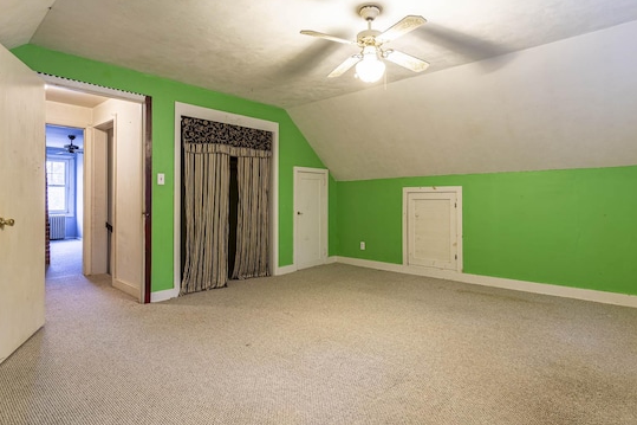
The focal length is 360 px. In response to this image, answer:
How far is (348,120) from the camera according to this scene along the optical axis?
5.04 meters

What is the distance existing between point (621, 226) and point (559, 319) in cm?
134

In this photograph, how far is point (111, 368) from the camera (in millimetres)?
2360

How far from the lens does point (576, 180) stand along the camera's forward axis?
3884mm

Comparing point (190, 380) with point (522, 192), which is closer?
point (190, 380)

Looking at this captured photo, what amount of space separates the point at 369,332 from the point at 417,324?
1.56 ft

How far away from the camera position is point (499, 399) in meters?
1.88

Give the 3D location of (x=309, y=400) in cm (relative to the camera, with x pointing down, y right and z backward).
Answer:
(103, -5, -193)

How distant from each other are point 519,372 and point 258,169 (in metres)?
3.88

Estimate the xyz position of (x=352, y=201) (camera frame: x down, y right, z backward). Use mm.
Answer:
(-180, 605, -6133)

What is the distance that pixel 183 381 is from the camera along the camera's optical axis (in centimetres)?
218

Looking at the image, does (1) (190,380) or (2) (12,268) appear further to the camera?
(2) (12,268)

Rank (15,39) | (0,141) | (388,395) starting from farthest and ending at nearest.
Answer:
(15,39) > (0,141) > (388,395)

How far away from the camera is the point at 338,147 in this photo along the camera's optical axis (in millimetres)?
5590

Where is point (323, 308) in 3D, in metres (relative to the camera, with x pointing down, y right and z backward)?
(0.98, 0.06, -3.63)

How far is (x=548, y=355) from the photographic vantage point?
241 centimetres

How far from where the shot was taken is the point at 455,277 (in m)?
4.84

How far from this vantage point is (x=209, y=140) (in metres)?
4.44

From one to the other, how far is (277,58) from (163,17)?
3.42 ft

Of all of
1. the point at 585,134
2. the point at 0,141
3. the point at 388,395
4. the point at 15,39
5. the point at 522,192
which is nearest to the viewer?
the point at 388,395

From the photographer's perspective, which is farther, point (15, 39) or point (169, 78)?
point (169, 78)

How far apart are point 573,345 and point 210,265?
12.3 ft

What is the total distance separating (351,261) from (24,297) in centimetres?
436
